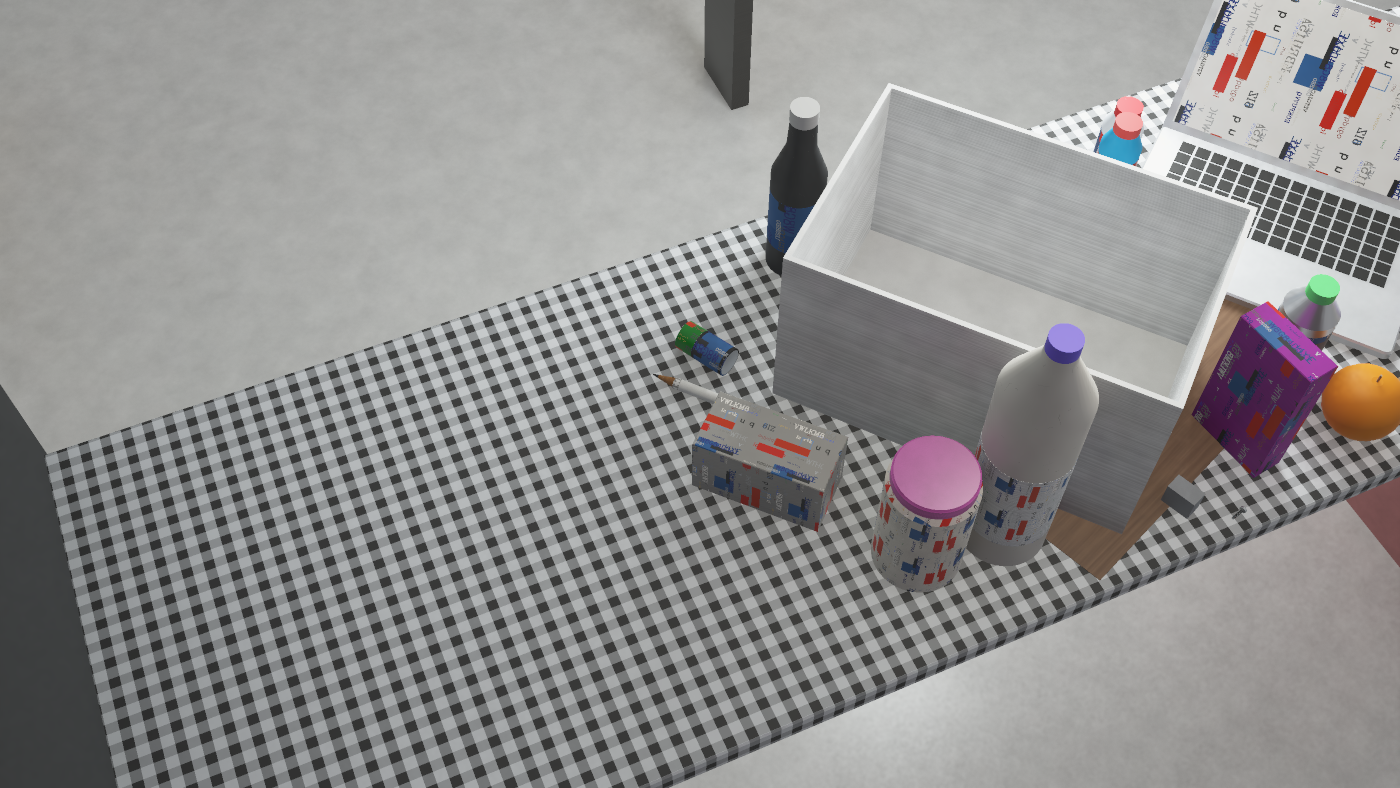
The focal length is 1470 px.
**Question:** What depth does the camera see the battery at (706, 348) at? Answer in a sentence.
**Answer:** It's roughly 1.54 m from the lens.

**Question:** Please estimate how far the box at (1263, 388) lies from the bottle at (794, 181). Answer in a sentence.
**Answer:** It comes to 0.50 m.

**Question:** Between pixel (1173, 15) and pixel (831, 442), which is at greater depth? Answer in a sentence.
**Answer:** Pixel (1173, 15) is more distant.

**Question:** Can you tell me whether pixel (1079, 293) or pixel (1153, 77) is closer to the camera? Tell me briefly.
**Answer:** Should be pixel (1079, 293).

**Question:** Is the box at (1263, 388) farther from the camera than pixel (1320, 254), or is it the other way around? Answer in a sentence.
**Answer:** That's pixel (1320, 254).

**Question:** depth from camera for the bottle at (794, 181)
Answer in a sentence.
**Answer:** The bottle at (794, 181) sits about 1.51 m away.

